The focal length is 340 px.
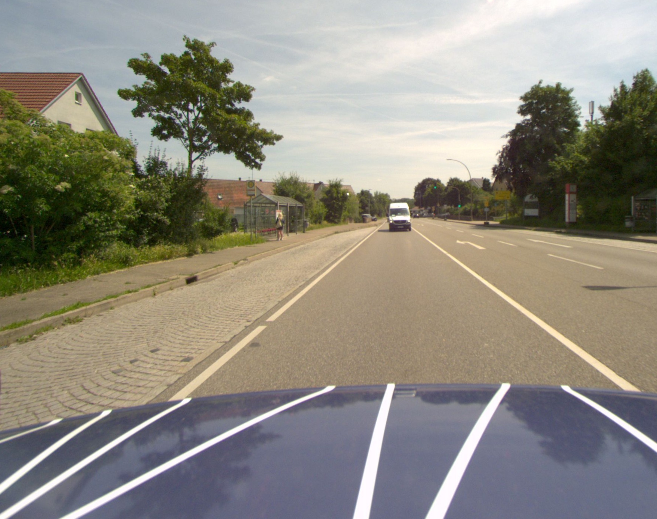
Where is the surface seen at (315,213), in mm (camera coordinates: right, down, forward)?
(-1002, -4765, 34946)

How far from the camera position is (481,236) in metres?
20.9

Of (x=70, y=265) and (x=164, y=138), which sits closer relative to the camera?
(x=70, y=265)

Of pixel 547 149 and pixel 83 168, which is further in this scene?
pixel 547 149

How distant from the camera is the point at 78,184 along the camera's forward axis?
8215mm

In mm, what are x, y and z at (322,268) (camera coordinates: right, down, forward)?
(-80, 256, 11300)

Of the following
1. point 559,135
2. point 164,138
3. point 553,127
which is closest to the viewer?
point 164,138

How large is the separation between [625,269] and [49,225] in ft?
47.5

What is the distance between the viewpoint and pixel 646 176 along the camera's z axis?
53.9 ft

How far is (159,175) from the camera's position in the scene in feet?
41.5

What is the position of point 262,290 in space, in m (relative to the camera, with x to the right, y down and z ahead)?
(-1.40, 0.67, 8.36)

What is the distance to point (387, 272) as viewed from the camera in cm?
958

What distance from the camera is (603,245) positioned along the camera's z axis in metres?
13.8

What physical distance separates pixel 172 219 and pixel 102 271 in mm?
3457

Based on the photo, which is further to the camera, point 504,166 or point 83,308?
point 504,166

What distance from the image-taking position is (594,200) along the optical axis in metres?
21.4

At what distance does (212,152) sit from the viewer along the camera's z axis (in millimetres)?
13954

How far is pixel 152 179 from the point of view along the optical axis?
483 inches

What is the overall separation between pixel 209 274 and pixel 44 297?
10.8 feet

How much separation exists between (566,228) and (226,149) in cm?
2521

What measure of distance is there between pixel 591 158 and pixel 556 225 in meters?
6.61

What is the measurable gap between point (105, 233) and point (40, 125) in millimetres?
3484

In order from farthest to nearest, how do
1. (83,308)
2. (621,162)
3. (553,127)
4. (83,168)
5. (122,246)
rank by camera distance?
(553,127), (621,162), (122,246), (83,168), (83,308)
